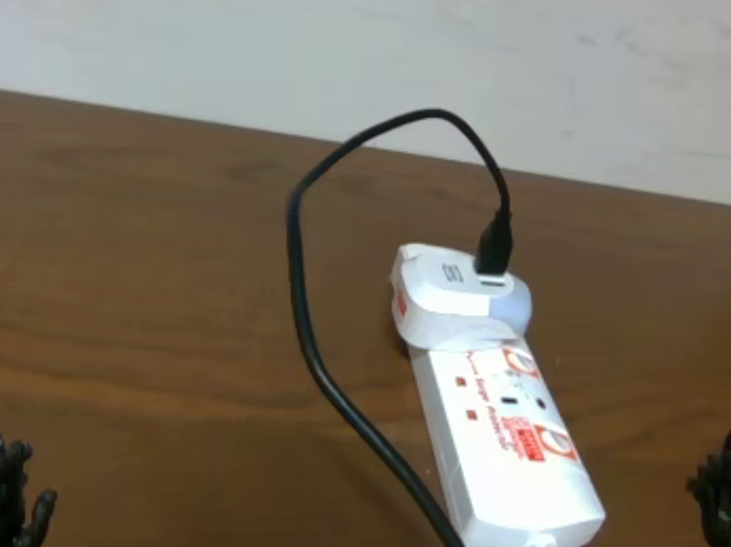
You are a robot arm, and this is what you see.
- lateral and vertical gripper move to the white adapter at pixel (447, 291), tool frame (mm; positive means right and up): +47, -92
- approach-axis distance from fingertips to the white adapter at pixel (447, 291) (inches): 9
